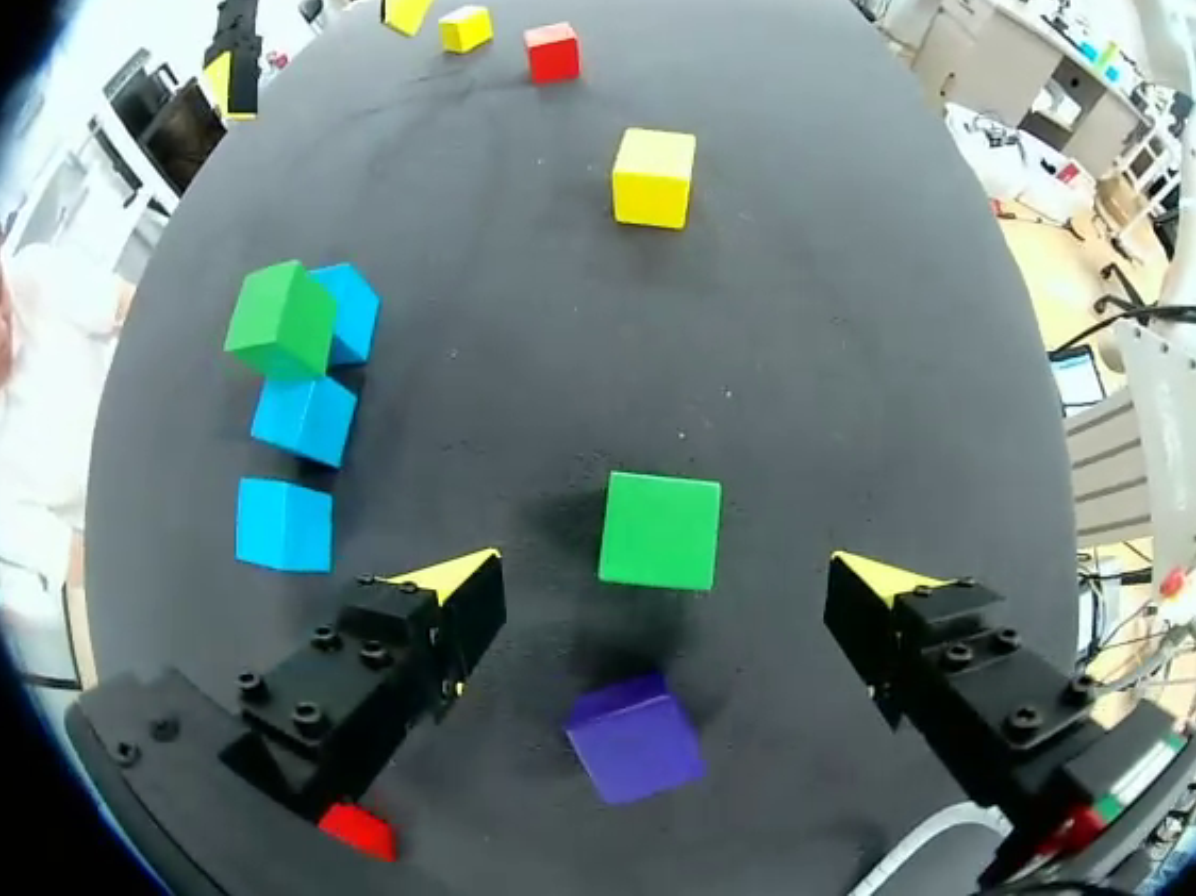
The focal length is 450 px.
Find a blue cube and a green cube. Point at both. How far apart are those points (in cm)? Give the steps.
Blue cube: pixel (305, 418), depth ≈ 11.9 cm
Green cube: pixel (658, 543), depth ≈ 11.4 cm
Difference in the image plane ≈ 12.7 cm
Depth difference = 11.9 - 11.4 = 0.5 cm
Distance = sqrt(difference in the image plane^2 + depth difference^2) = sqrt(12.7^2 + 0.5^2) = 12.7 cm
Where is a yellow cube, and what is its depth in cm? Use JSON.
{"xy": [654, 162], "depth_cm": 15.9}
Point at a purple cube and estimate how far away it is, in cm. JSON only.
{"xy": [635, 741], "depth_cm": 9.3}
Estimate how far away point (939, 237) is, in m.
0.198
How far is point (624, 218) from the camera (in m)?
0.181
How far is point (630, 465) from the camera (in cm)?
15.0
